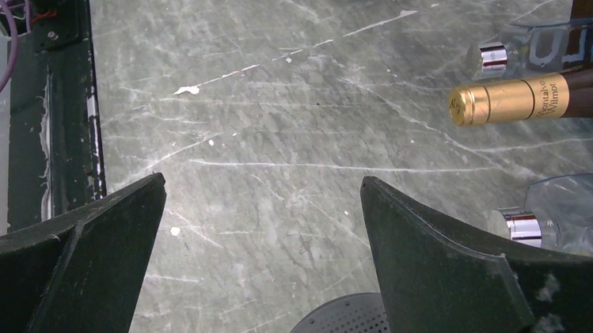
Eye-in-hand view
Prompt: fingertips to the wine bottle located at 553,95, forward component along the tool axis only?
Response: That'd be 77 mm.

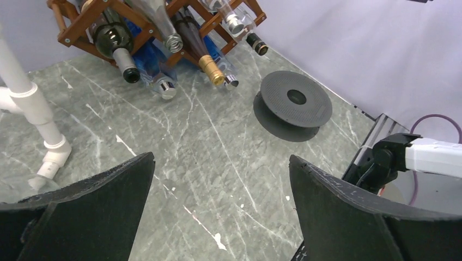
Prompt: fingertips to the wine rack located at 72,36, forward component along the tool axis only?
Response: That'd be 318 mm.

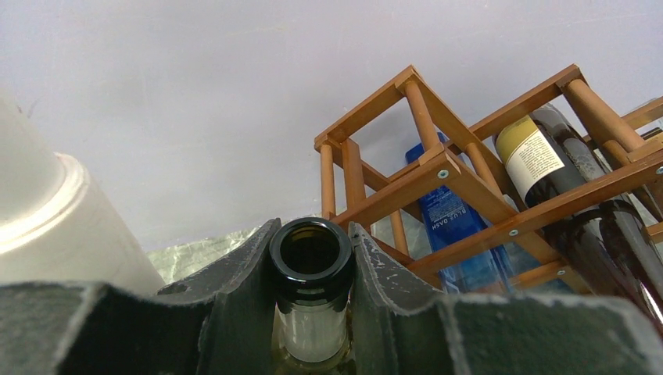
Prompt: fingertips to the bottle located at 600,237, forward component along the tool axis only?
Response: That'd be 62 mm.

